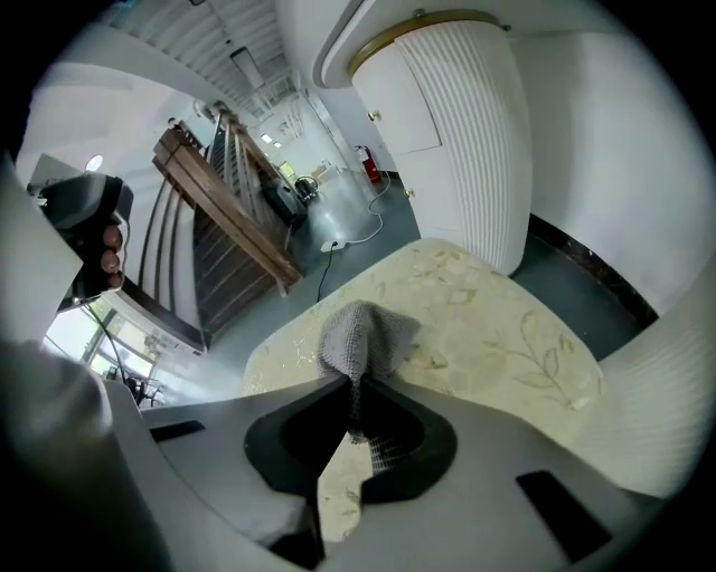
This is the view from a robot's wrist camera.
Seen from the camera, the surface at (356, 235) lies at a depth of 1235 millimeters.
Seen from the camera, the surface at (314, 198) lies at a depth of 2948 millimeters.
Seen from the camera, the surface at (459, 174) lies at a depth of 290 millimeters.
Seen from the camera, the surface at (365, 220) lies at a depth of 1337 millimeters.
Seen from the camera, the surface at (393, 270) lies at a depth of 187 millimeters.
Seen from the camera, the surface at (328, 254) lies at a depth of 1247 millimeters.
